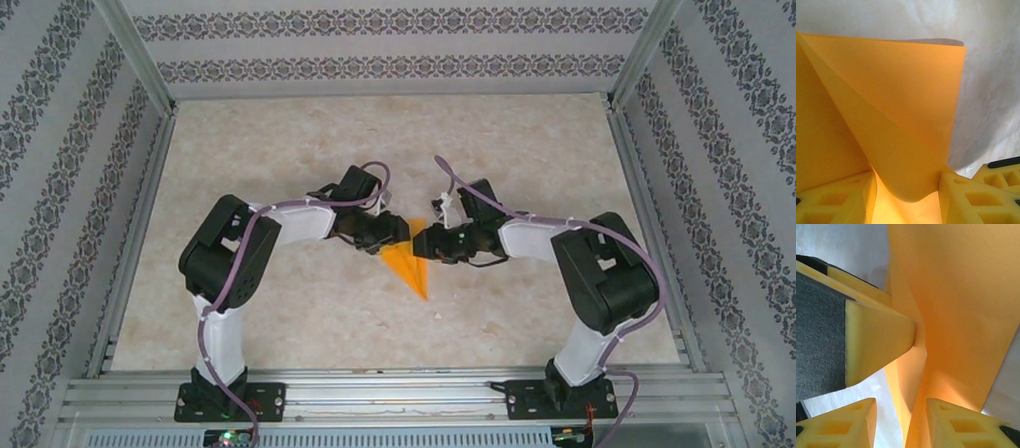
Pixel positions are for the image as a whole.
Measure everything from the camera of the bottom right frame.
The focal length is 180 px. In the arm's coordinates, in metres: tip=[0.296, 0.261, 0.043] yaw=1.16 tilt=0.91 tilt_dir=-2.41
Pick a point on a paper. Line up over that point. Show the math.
Paper: pixel (970, 294)
Spot straight below the gripper: (940, 390)
Gap right in the image ≈ 0.018 m
Gap up in the image ≈ 0.057 m
Image right, in the arm's axes = (cos(yaw), sin(yaw)) = (cos(1.16), sin(1.16)) = (0.399, 0.917)
Image up, in the arm's axes = (-sin(yaw), cos(yaw)) = (-0.917, 0.399)
Move = gap right × image right + gap up × image up = 0.018 × (0.399, 0.917) + 0.057 × (-0.917, 0.399) = (-0.045, 0.039) m
Goal = tip + move = (0.296, 0.261) + (-0.045, 0.039) = (0.251, 0.300) m
Distance to move = √((-0.045)² + 0.039²) = 0.060 m
Already lined up (within 0.02 m)? 0.060 ≥ 0.02, so no
